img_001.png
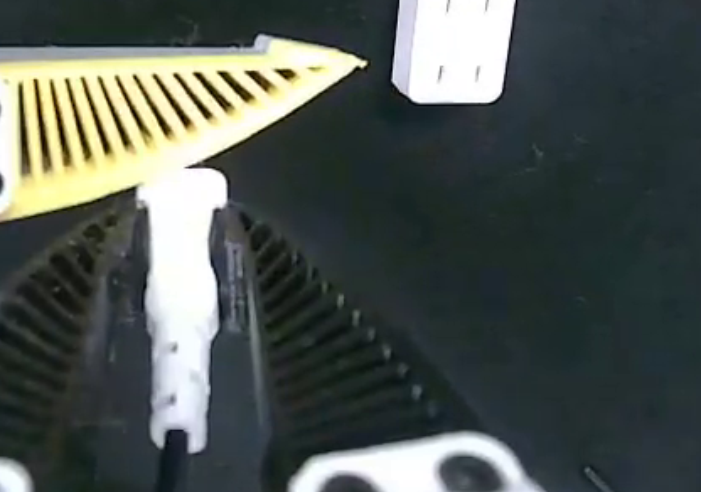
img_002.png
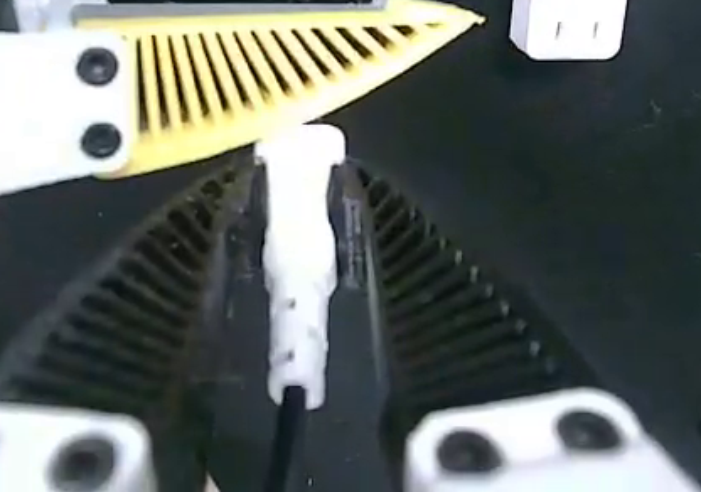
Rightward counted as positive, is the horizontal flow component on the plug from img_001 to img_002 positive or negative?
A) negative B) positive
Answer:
B
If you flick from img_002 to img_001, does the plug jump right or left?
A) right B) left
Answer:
B
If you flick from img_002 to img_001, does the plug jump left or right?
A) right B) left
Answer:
B
